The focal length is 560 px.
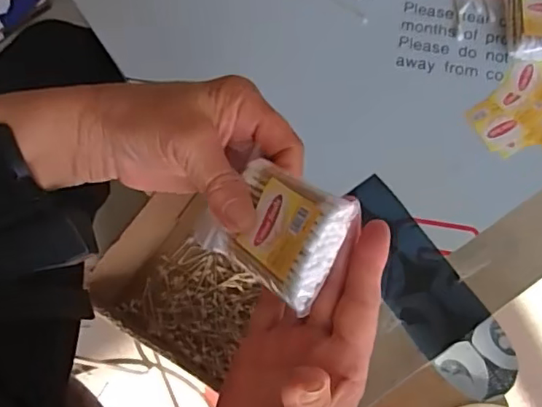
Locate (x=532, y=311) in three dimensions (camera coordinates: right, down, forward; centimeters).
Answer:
(41.0, 17.1, 84.4)

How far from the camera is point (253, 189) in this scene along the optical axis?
305mm

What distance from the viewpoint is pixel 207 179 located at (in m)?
0.30

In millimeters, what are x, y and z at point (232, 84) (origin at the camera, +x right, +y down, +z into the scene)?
(-20, -64, 318)

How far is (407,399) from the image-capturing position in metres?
0.81

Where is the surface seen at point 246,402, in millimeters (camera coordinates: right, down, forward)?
(-13, 107, 295)

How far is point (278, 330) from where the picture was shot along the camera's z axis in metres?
0.31

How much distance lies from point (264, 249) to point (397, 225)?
0.20m

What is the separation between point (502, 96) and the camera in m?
0.48

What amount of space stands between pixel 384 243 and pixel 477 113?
0.24m

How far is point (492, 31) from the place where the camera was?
19.71 inches

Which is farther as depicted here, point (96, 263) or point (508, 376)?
point (96, 263)

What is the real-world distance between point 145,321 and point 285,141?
0.64 m

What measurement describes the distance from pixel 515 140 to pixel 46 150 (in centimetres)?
35.9

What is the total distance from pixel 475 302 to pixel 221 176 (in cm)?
24.0

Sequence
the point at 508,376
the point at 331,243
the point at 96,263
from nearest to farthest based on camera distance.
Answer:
the point at 331,243
the point at 508,376
the point at 96,263

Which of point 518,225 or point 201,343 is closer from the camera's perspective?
point 518,225

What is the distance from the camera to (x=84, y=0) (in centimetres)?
57.5

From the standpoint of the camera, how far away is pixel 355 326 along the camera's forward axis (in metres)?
0.28

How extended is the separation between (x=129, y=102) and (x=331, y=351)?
16.8 cm

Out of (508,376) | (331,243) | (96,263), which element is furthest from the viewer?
(96,263)

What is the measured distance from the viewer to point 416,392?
0.81 metres
